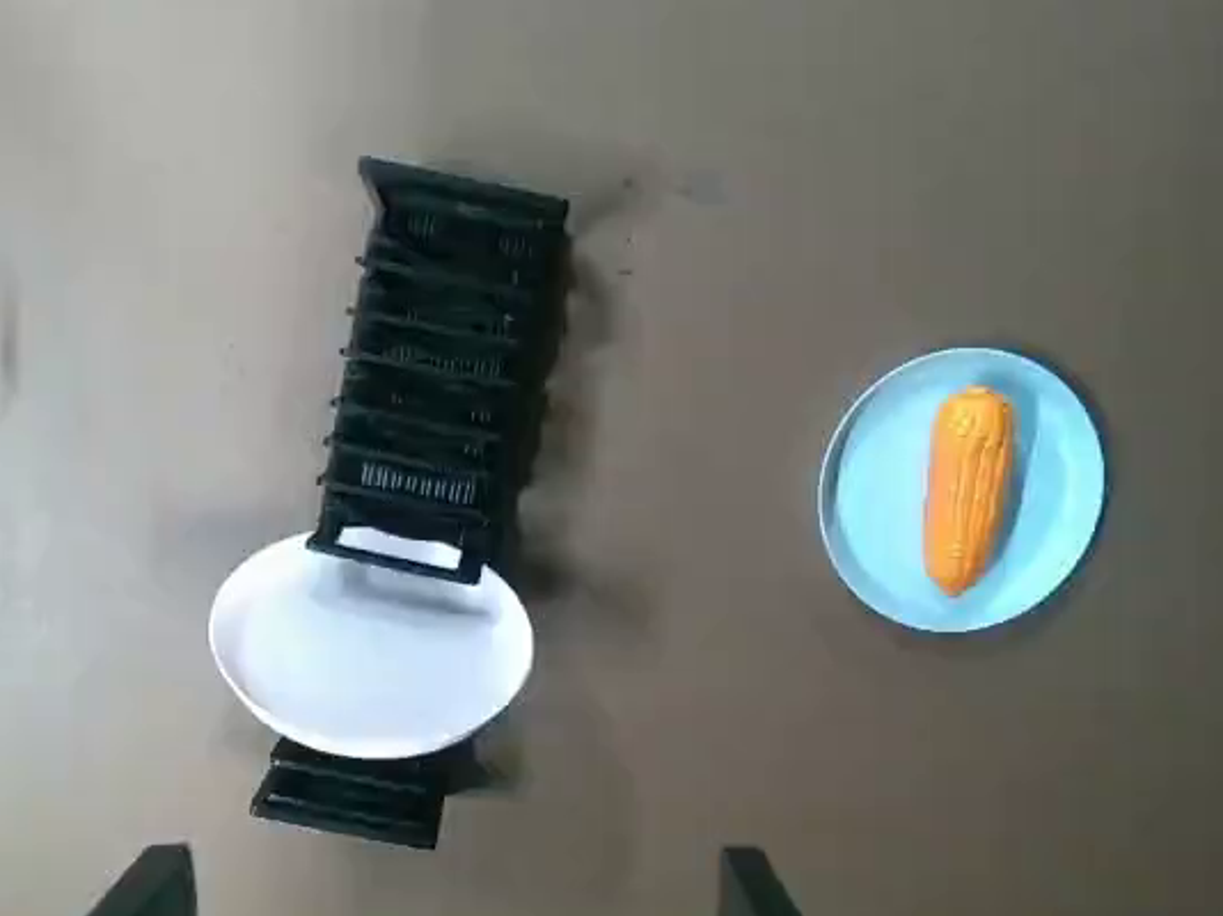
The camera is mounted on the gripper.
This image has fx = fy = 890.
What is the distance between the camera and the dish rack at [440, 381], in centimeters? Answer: 54.7 cm.
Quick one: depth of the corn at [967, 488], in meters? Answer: 0.549 m.
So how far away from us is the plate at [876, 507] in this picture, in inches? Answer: 23.2 in.
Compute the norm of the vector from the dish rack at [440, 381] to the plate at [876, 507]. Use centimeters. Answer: 29.9 cm.
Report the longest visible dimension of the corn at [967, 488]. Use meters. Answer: 0.132 m.
